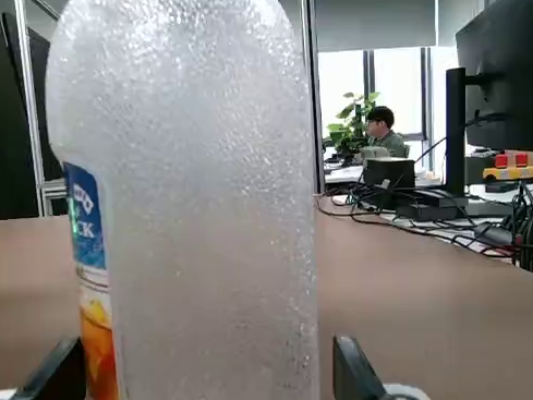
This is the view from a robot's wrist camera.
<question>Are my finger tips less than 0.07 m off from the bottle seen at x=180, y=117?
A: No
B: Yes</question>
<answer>A: No</answer>
